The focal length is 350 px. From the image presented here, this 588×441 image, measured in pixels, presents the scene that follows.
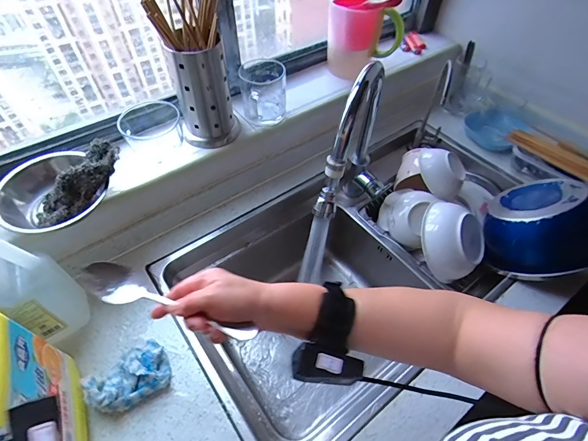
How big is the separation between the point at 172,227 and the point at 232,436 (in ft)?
1.306

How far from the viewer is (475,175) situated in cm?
84.4

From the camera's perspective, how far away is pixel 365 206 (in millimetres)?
813

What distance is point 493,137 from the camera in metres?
0.849

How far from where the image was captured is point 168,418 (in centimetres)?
49.5

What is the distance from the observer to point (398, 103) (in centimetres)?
100.3

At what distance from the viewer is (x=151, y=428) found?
1.598 ft

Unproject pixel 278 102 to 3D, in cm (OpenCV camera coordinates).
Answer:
(-3.3, -24.9, 72.6)

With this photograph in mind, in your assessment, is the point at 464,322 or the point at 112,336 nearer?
the point at 464,322

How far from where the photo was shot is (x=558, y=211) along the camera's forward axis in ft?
1.889

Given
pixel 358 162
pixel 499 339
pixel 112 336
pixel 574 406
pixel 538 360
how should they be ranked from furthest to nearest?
1. pixel 358 162
2. pixel 112 336
3. pixel 499 339
4. pixel 538 360
5. pixel 574 406

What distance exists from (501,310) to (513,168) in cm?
59.3

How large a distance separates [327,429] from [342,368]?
275 mm

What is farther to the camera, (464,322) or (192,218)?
(192,218)

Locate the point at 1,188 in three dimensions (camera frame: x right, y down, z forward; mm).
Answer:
(-444, -48, 524)

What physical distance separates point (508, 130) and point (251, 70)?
2.072ft

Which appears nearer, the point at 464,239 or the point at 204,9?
the point at 204,9

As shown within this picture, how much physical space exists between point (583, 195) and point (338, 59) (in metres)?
0.557

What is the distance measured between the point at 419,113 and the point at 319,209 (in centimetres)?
58.7

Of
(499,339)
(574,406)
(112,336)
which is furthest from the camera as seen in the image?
(112,336)

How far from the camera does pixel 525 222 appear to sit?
23.44 inches

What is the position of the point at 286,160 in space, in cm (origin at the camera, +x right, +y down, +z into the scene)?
(-1.8, -13.9, 80.2)

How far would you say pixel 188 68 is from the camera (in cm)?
57.4
